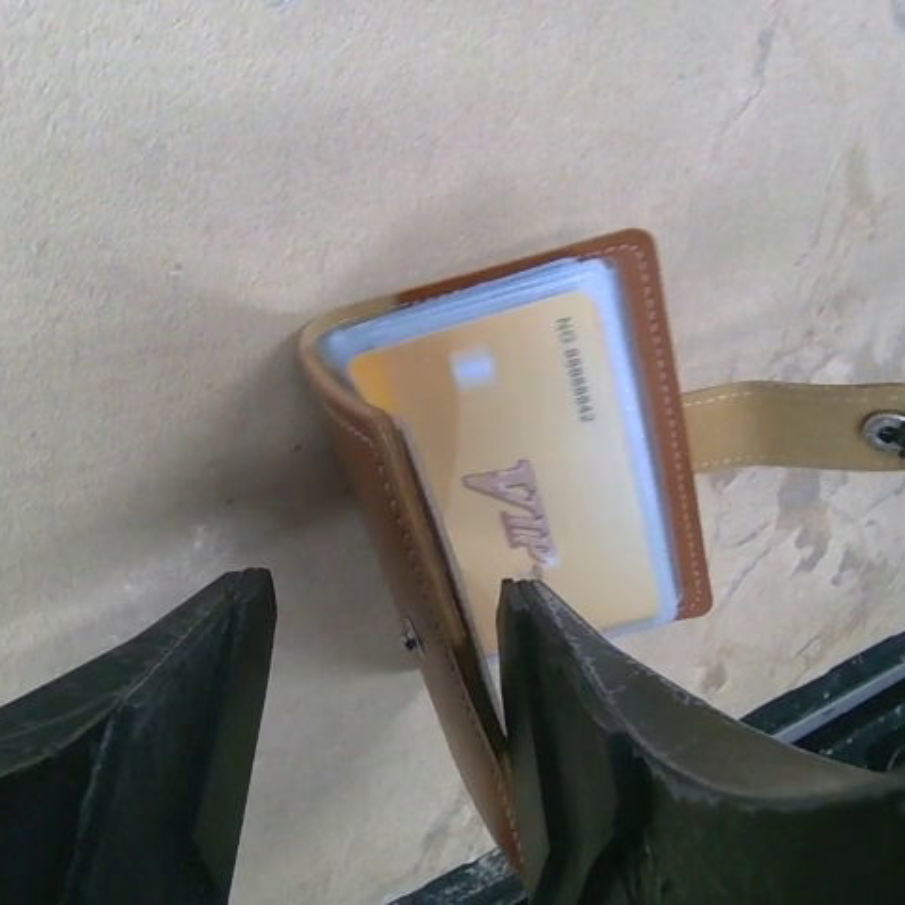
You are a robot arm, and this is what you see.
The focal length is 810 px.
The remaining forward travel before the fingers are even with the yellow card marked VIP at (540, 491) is 1.2 inches.
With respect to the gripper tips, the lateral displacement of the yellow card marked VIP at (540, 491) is 1.3 inches right.
